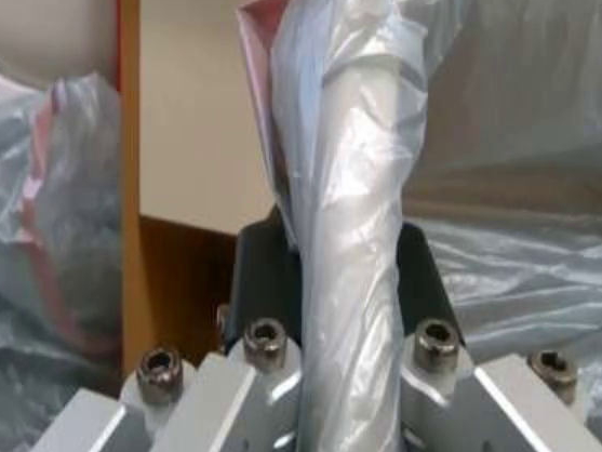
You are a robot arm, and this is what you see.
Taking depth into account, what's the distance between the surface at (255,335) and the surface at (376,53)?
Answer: 2 in.
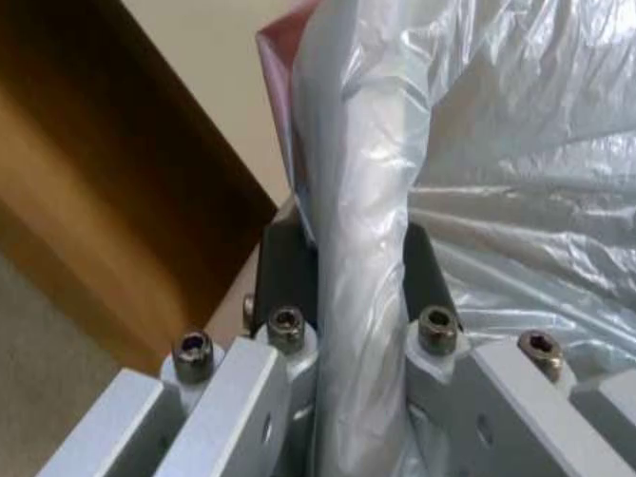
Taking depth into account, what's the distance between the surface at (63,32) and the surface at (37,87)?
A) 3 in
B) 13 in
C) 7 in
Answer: A
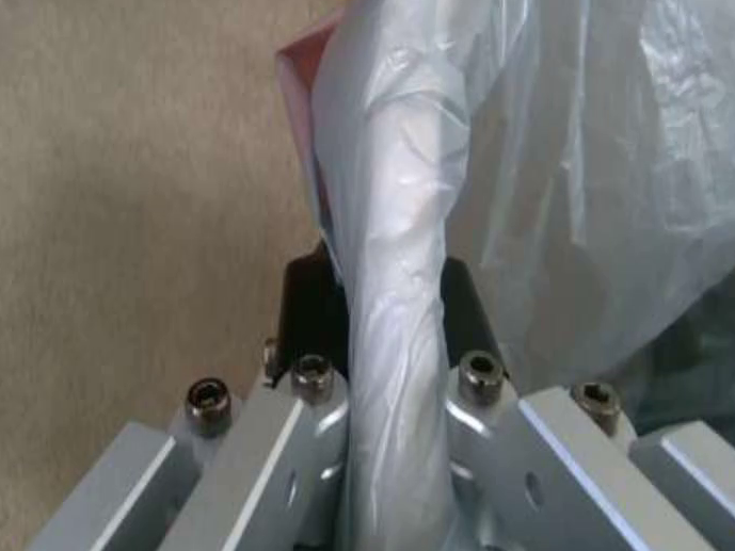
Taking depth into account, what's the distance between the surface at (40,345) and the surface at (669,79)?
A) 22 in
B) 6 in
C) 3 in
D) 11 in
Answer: D
